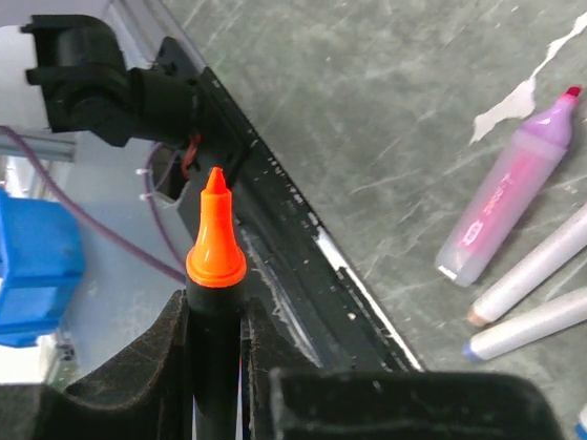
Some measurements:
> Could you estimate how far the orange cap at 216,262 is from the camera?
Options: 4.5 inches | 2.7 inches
4.5 inches
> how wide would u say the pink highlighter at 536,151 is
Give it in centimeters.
2.2 centimeters
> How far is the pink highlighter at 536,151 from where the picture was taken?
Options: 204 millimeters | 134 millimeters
204 millimeters
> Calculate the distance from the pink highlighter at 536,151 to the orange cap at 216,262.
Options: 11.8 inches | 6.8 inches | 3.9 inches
6.8 inches
